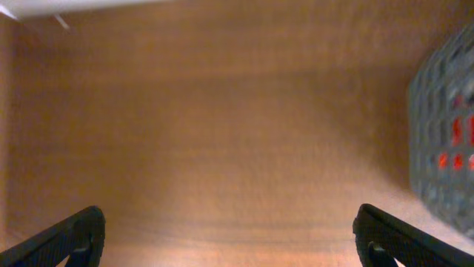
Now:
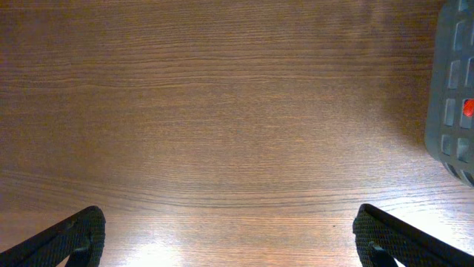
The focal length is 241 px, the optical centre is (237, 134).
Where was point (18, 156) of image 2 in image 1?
[70, 194]
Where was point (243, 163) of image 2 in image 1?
[257, 204]
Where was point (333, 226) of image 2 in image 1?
[337, 263]
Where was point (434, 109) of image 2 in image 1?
[414, 161]
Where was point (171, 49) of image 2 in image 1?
[201, 111]
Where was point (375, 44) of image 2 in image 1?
[361, 109]
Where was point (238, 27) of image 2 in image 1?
[253, 96]
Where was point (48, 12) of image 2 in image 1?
[111, 84]
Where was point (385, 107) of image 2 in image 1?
[374, 158]
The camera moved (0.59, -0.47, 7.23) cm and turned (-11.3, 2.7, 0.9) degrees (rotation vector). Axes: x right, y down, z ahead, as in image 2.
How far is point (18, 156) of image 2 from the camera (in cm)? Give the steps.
Same point in image 1: (70, 194)
Lens distortion: small
With the camera's turn undone = (70, 194) rotated by (11.3, -2.7, -0.9) degrees = (59, 149)
Disparity in x = 59 − 18 = 41 px
Pixels from centre = 59 − 237 = -178 px
Depth = (focal length × move right − pixels from centre × move ahead) / disparity = (241 × 0.59 − (-178) × 7.23) / 41 = (142.19 − (-1286.94)) / 41 = 1429.13 / 41 = 34.9 cm
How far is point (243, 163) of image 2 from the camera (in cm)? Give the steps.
Same point in image 1: (257, 204)
Lens distortion: small
With the camera's turn undone = (257, 204) rotated by (11.3, -2.7, -0.9) degrees = (246, 154)
Disparity in y = 154 − 163 = -9 px, too small to triangulate
Depth ≈ 31.3 cm
